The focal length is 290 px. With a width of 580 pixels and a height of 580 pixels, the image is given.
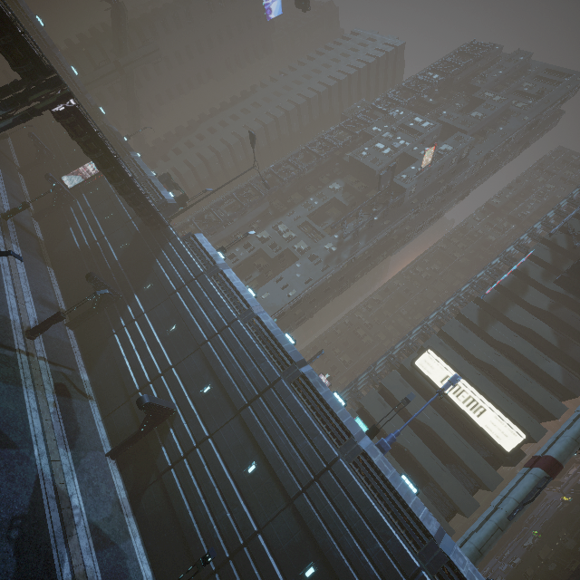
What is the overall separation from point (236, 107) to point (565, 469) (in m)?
88.7

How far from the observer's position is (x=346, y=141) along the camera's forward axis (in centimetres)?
5044

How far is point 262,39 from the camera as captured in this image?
79000mm

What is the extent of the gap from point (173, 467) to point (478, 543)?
61.0 feet

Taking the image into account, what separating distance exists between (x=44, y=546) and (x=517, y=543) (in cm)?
4933

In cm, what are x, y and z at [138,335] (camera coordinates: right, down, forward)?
(-1245, 375, 2378)

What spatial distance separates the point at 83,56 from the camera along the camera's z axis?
2354 inches

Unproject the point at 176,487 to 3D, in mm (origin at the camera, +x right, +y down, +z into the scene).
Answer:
(-7004, 12139, 17859)

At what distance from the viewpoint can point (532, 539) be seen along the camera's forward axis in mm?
33969

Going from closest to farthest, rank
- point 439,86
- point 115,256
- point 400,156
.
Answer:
point 115,256, point 400,156, point 439,86

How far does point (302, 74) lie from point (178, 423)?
79.9 m

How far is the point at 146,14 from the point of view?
67.3 meters

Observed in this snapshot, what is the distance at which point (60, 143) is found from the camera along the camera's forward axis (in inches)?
1693

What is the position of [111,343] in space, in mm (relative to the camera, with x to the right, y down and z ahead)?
(-14706, 4431, 23828)

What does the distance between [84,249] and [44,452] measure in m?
21.4

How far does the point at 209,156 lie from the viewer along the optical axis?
194 feet

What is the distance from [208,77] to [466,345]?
88217mm

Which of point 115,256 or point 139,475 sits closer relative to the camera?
point 139,475

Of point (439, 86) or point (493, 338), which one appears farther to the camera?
point (439, 86)

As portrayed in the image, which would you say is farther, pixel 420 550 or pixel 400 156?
pixel 400 156

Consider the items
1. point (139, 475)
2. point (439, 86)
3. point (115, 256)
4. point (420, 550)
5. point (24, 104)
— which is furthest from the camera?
point (439, 86)

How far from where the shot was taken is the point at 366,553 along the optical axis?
1509 cm

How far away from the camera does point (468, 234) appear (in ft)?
227
